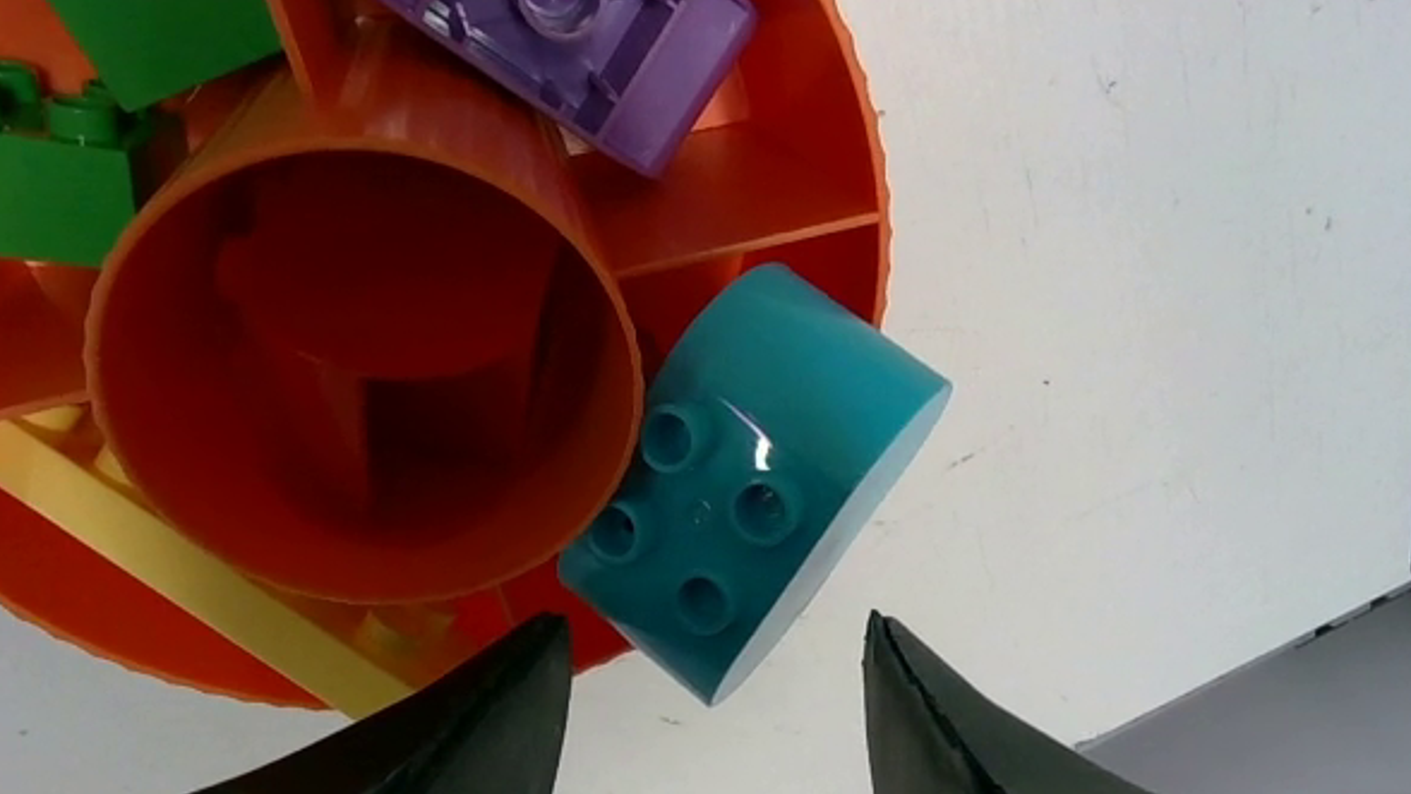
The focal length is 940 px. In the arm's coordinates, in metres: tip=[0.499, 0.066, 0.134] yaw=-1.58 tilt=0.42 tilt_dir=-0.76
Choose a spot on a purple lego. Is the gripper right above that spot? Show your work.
Purple lego: pixel (610, 22)
Spot straight below the gripper: (711, 620)
Error right in the image ~ -0.004 m
Error up in the image ~ 0.081 m
Image right, in the arm's axes = (cos(yaw), sin(yaw)) = (cos(-1.58), sin(-1.58)) = (-0.009, -1.000)
Image up, in the arm's axes = (-sin(yaw), cos(yaw)) = (1.000, -0.009)
Move = error right * image right + error up * image up = -0.004 * (-0.009, -1.000) + 0.081 * (1.000, -0.009) = (0.081, 0.003) m
New position = tip + move = (0.499, 0.066) + (0.081, 0.003) = (0.580, 0.069) m
Length of the move = sqrt(0.081**2 + 0.003**2) = 0.081 m
Lined up (within 0.02 m)? 0.081 >= 0.02, so no
